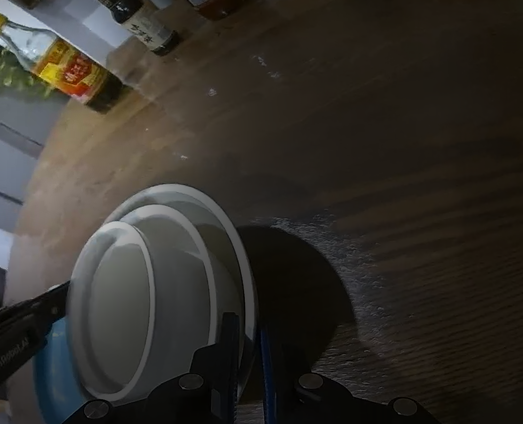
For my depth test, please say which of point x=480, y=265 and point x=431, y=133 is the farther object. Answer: Point x=431, y=133, by depth.
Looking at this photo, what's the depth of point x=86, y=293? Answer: Estimated at 14.5 cm.
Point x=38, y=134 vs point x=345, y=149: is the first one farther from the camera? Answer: yes
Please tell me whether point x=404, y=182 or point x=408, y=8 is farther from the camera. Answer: Point x=408, y=8, I'd say.
